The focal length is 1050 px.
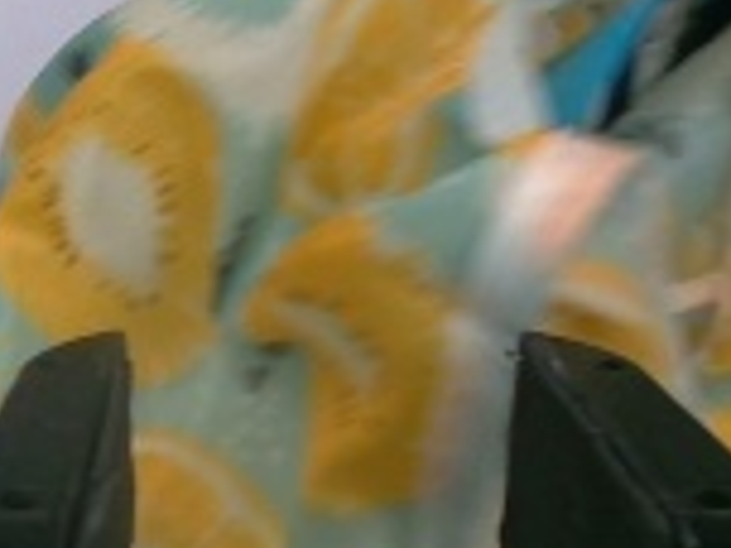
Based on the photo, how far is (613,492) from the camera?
81 mm

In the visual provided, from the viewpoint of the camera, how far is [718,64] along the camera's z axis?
0.189 m

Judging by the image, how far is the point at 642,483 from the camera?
0.079 meters

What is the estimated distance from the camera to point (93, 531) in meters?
0.075

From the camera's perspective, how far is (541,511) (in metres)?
0.093

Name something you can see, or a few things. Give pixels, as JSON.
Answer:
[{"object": "bag", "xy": [334, 372]}]

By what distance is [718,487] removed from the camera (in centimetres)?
7.7

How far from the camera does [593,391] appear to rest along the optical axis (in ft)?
0.303

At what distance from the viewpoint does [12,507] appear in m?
0.072
